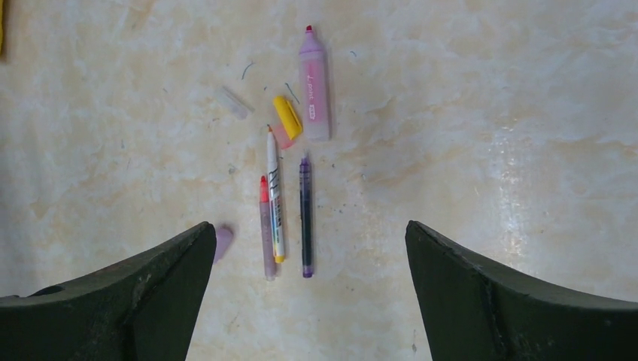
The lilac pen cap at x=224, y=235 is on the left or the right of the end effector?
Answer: Left, judging by the image.
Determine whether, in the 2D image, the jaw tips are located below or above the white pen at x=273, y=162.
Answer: In the 2D image, the jaw tips are below the white pen at x=273, y=162.
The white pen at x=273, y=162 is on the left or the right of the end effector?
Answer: Left, judging by the image.
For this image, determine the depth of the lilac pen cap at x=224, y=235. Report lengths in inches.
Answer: About 13.8 inches from the camera.
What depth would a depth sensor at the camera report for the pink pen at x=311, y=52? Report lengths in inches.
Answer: Maybe 11.2 inches.
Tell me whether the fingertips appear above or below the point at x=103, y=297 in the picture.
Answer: In the picture, the fingertips are above the point at x=103, y=297.
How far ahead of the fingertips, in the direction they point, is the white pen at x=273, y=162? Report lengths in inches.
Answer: 5.4 inches forward.
